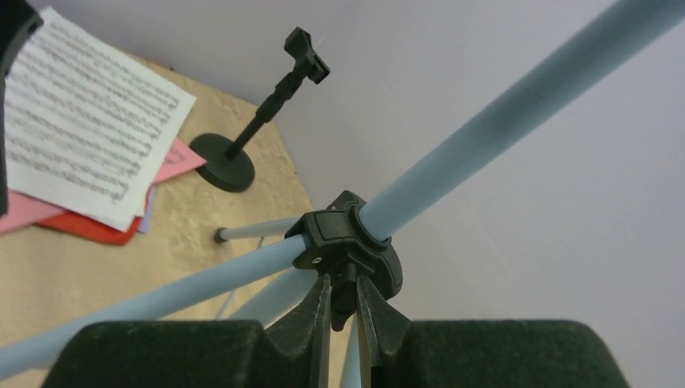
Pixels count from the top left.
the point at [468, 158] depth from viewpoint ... 14.5cm
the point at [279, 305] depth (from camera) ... 17.7cm
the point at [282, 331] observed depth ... 8.1cm
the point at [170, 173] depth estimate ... 45.2cm
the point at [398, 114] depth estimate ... 59.9cm
